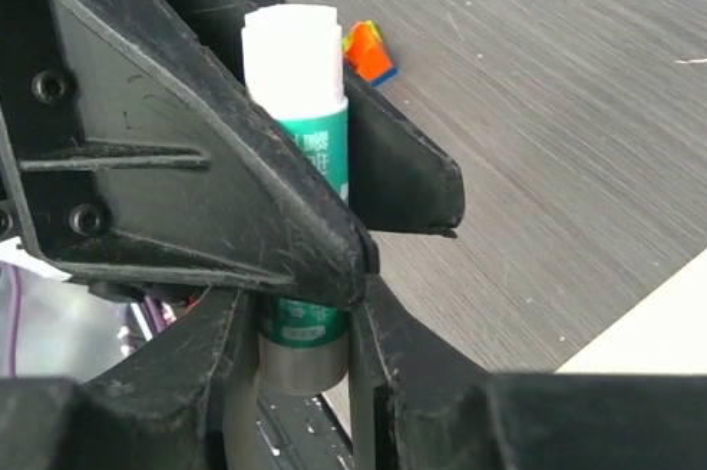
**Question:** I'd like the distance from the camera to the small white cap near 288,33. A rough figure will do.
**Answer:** About 10 cm.

